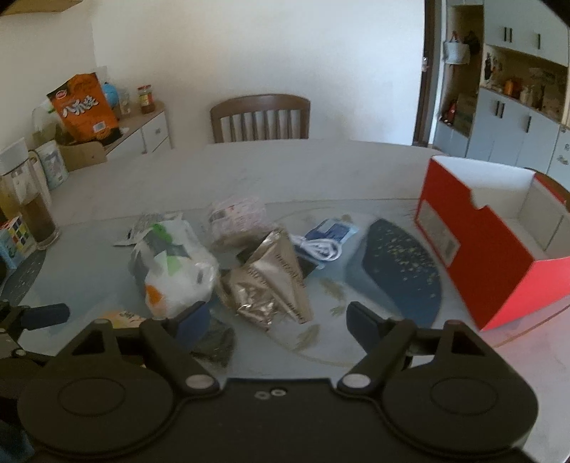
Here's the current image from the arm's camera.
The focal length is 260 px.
Now determine: the surface at (348,198) or the surface at (151,34), which is farther from the camera?
The surface at (151,34).

Of the two, the surface at (89,87) and the surface at (312,333), which one is farther back?
The surface at (89,87).

Measured from the camera, is the surface at (293,73) farther than the surface at (129,221)? Reply YES or NO.
YES.

Next, the distance between the surface at (312,333) and the surface at (89,87).
Roughly 31.2 inches.

